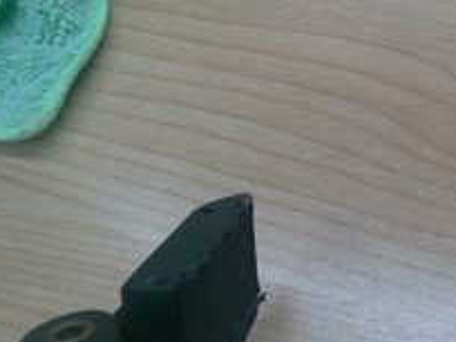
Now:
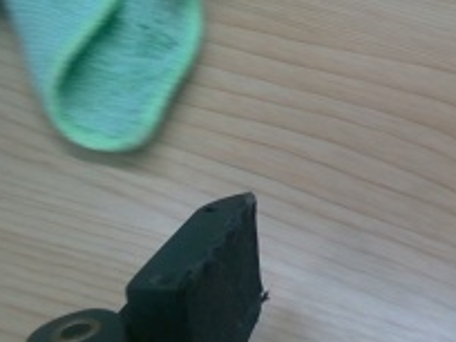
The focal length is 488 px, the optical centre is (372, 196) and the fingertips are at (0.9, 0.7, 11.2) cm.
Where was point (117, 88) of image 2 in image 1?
[16, 76]
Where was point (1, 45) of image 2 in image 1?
out of view
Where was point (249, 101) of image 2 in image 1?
[158, 83]
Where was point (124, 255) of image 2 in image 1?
[27, 245]
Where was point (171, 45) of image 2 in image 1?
[72, 31]
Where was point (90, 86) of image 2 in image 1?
out of view
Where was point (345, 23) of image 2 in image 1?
[257, 0]
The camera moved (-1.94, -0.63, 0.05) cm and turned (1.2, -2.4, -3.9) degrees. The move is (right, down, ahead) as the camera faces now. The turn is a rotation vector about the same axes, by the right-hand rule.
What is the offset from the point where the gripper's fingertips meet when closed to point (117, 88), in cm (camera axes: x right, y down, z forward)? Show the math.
Same point in image 1: (16, 76)
Lens distortion: small
Corrected for the turn = (16, 76) rotated by (-1.2, 2.4, 3.9) degrees = (56, 68)
Shift in x = 56 - 117 = -61 px
Pixels from centre = 56 - 372 = -316 px
Depth = (focal length * move right - pixels from centre * move ahead) / shift = (488 * (-1.94) - (-316) * 0.05) / (-61) = (-946.72 - (-15.8)) / (-61) = -930.92 / (-61) = 15.3 cm
Right of the camera = (x - centre x) * depth / focal length = (117 - 372) * 15.3 / 488 = -8.0 cm
Down from the camera = (y - centre y) * depth / focal length = (88 - 196) * 15.3 / 488 = -3.4 cm
Offset = (right, down, depth) - fingertips = (-8.0, -3.4, 15.3) - (0.9, 0.7, 11.2) = (-8.9, -4.1, 4.1) cm
Between the fingers? no
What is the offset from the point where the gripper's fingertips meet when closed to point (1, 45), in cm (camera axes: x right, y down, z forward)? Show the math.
Same point in image 1: out of view, so can't triangulate
Depth ~ 17.3 cm
Right of the camera ~ -13.3 cm
Down from the camera ~ -5.4 cm
Offset = (right, down, depth) - fingertips = (-13.3, -5.4, 17.3) - (0.9, 0.7, 11.2) = (-14.2, -6.1, 6.1) cm
Between the fingers? no
